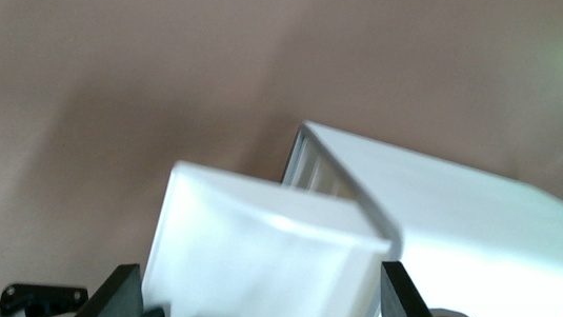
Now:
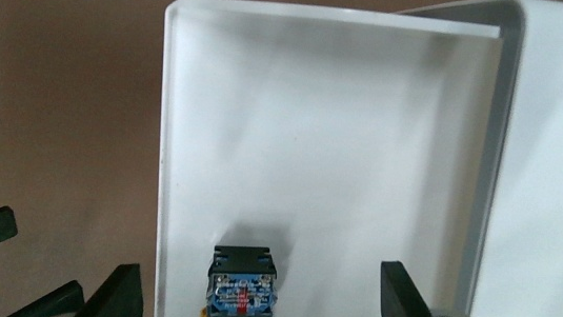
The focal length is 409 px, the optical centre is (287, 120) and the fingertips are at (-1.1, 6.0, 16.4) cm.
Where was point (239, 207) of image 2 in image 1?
[198, 306]
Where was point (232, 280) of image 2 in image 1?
out of view
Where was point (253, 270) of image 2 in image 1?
out of view
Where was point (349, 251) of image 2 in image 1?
out of view
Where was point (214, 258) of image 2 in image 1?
out of view
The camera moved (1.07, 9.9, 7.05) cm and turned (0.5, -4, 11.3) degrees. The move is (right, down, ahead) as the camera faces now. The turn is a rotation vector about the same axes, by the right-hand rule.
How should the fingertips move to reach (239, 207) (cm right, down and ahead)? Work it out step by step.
Same point in image 1: (198, 306)
Lens distortion: small
With the camera's turn undone = (198, 306) rotated by (-0.5, 4, -11.3) degrees = (265, 320)
Shift in y = 320 - 207 = 113 px
Pixels from centre = 320 - 120 = 200 px
Depth = (focal length × move down - pixels from centre × move ahead) / shift = (409 × 9.9 - 200 × 7.05) / 113 = (4049.1 - 1410) / 113 = 2639.1 / 113 = 23.4 cm
Right of the camera = (x - centre x) × depth / focal length = (239 - 287) × 23.4 / 409 = -2.7 cm
Down from the camera = (y - centre y) × depth / focal length = (207 - 120) × 23.4 / 409 = 5.0 cm
From the fingertips = (right, down, depth) - fingertips = (-2.7, 5.0, 23.4) - (-1.1, 6.0, 16.4) = (-1.6, -1.0, 7.0) cm
Between the fingers? no
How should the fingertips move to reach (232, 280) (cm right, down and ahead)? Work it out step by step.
Same point in image 1: out of view, so can't triangulate
Estimated depth ≈ 21.0 cm
Right of the camera = (x - centre x) × depth / focal length = (232 - 287) × 21.0 / 409 = -2.8 cm
Down from the camera = (y - centre y) × depth / focal length = (280 - 120) × 21.0 / 409 = 8.2 cm
From the fingertips = (right, down, depth) - fingertips = (-2.8, 8.2, 21.0) - (-1.1, 6.0, 16.4) = (-1.7, 2.2, 4.6) cm
Between the fingers? no
